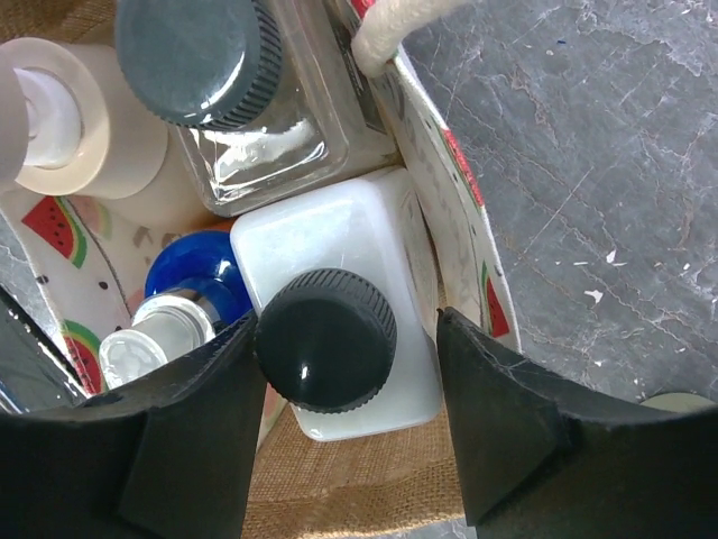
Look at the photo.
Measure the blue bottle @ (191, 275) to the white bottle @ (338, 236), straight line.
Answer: ~6.3 cm
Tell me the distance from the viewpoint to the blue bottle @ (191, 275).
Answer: ~15.0 cm
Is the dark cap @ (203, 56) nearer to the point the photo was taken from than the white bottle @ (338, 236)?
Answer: Yes
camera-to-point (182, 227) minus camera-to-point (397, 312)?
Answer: ~4.7 cm
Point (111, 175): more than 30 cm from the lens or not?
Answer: No
